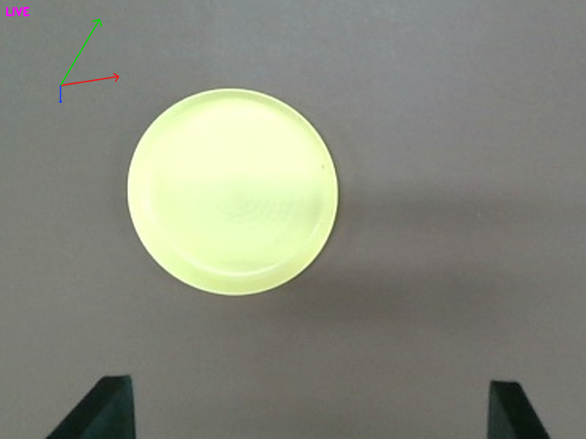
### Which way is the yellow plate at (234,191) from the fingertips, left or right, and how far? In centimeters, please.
The horizontal offset in the image from the tool tip to the yellow plate at (234,191) is 9.6 cm to the left.

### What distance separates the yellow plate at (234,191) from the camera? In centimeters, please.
The camera's distance to the yellow plate at (234,191) comes out to 54.6 cm.

